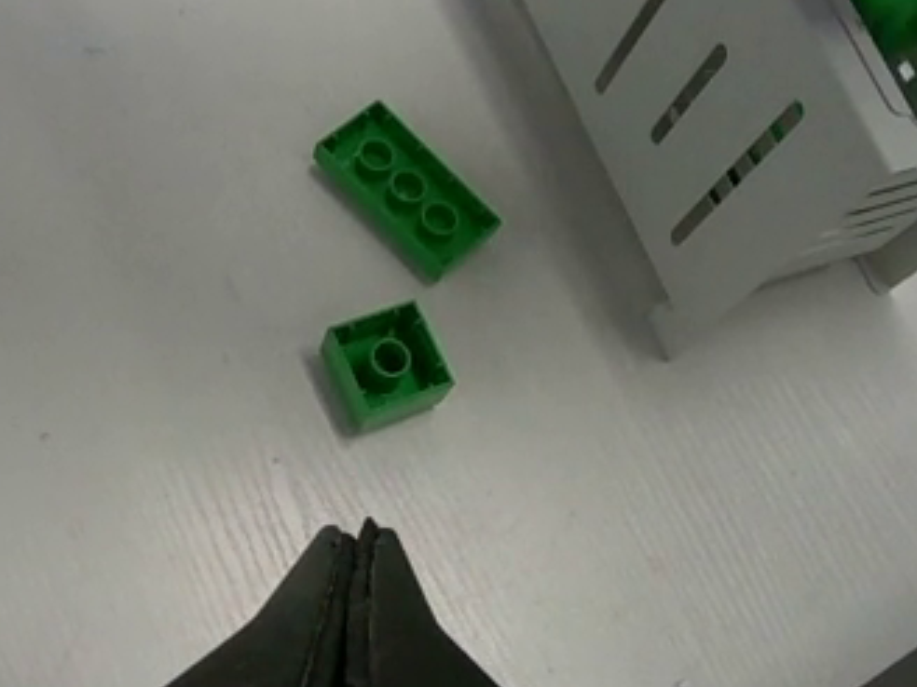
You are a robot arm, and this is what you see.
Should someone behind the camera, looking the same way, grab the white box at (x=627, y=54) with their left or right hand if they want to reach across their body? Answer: Left.
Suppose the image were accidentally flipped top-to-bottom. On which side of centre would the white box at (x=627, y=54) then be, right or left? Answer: Right.
